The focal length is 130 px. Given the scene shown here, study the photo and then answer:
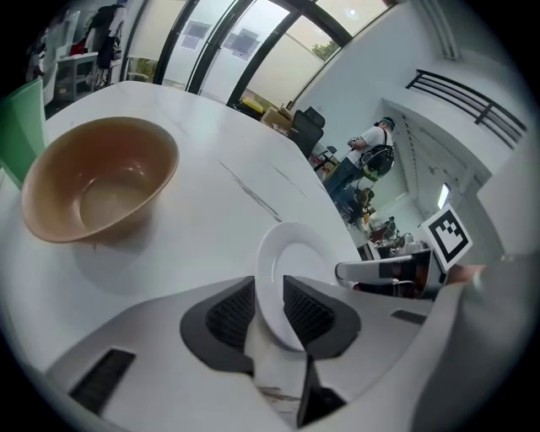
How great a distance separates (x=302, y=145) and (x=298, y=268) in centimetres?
178.4

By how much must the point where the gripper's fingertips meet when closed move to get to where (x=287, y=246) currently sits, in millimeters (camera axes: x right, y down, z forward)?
(14, -17, 33)

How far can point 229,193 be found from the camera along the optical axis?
0.501 feet

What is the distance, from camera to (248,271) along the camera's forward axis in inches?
4.42

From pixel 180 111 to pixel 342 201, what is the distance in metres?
3.533

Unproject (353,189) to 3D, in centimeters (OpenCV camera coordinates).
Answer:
(226.5, -68.8, 301.5)

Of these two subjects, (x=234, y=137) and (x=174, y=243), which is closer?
(x=174, y=243)

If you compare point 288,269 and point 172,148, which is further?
point 288,269

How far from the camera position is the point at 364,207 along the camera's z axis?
344.4cm

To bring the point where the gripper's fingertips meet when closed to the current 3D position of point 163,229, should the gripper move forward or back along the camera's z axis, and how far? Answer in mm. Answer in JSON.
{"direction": "back", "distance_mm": 22}

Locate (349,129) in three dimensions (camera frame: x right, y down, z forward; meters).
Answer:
(1.663, -1.758, 2.058)

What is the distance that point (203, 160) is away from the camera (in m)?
0.157

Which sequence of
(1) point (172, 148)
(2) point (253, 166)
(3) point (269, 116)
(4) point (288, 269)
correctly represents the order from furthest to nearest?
(3) point (269, 116), (2) point (253, 166), (4) point (288, 269), (1) point (172, 148)

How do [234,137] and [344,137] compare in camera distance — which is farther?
[344,137]

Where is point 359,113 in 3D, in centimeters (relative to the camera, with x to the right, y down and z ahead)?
(177.0, -199.5, 177.7)

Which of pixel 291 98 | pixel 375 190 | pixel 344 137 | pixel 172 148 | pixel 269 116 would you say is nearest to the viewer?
pixel 172 148

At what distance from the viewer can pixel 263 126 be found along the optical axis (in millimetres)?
422

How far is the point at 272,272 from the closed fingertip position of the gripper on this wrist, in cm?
1.2

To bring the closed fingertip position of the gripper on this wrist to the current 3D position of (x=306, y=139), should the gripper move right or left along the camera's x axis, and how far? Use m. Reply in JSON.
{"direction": "right", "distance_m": 0.505}

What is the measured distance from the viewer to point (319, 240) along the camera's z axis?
0.516 ft

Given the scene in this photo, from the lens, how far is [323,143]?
233.0 cm

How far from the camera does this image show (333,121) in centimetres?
196.0

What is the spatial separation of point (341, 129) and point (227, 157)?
9.597 feet

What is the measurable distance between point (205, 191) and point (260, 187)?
0.086m

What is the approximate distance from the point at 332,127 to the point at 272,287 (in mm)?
2931

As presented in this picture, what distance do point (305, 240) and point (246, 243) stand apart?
0.235ft

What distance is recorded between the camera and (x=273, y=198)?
0.199 meters
